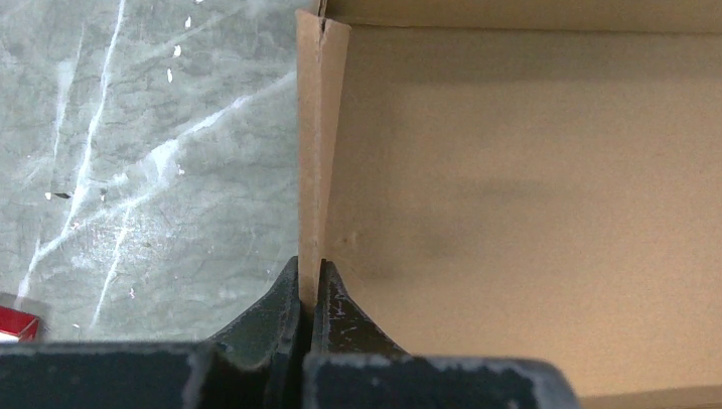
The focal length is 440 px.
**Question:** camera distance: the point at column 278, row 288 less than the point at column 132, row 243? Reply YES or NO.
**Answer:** YES.

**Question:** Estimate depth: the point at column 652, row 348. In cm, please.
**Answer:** Roughly 21.3 centimeters.

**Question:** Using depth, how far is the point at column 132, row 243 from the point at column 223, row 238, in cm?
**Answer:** Roughly 3.6 centimeters.

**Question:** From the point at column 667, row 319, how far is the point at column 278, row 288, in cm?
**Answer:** Roughly 19.4 centimeters.

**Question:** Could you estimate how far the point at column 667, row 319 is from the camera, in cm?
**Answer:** Roughly 20.9 centimeters.

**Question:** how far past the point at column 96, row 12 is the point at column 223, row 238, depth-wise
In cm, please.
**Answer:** Roughly 3.0 centimeters.

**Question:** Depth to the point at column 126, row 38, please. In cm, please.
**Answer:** Roughly 14.9 centimeters.

